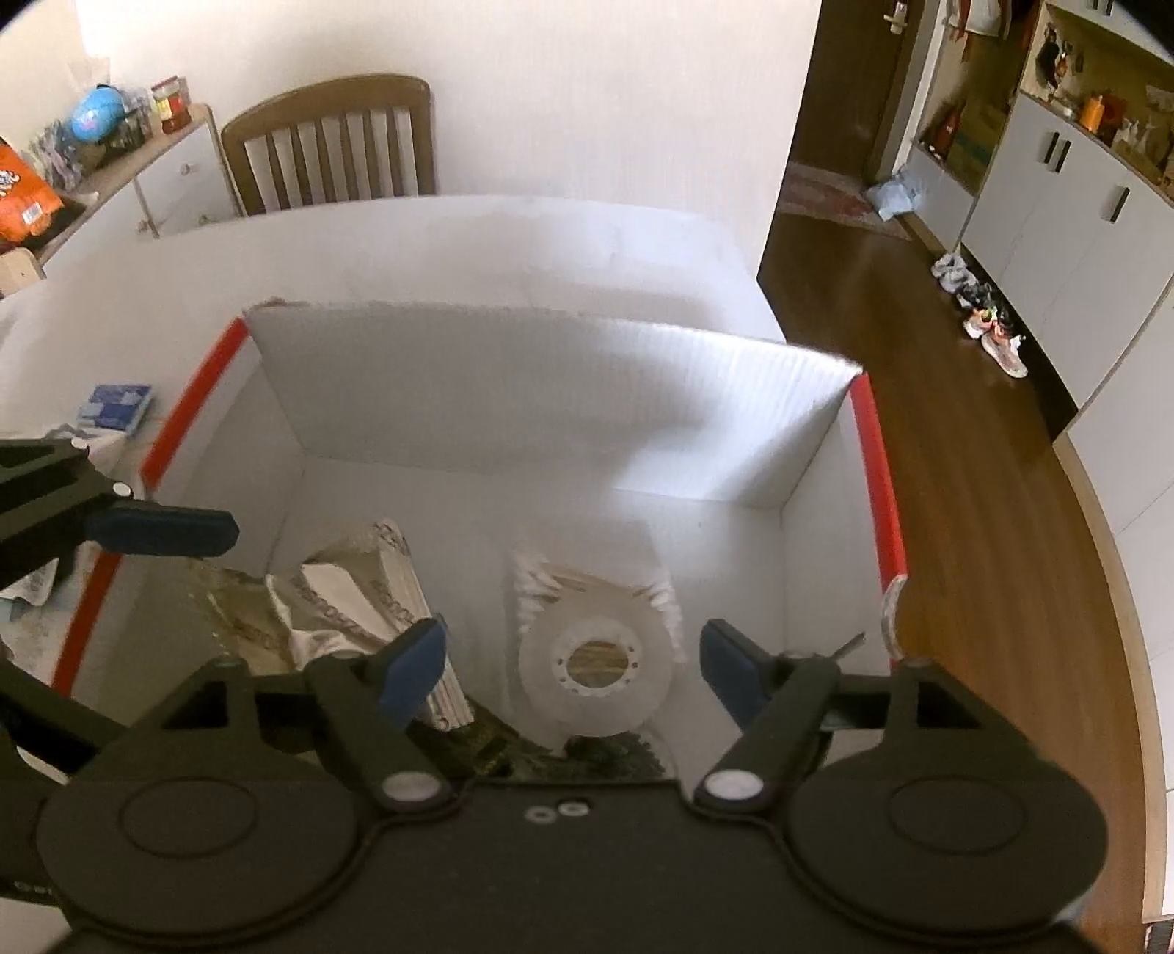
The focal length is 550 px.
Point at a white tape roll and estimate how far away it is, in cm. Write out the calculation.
Position in the image: (646, 654)
Endpoints: (520, 670), (673, 652)
Size in the image = sqrt((673 - 520)^2 + (670 - 652)^2) = 154 px
Physical size: about 5.7 cm
Depth = focal length * physical size / size in the image = 550 * 5.7 / 154 = 20.4 cm
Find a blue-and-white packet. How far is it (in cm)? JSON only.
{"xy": [118, 408], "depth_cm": 27.5}
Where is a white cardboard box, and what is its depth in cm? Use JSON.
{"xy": [551, 390], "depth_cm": 21.0}
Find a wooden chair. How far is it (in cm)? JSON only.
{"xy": [331, 147], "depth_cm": 79.6}
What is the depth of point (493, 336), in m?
0.192
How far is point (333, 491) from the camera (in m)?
0.251
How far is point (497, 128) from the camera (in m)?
0.832
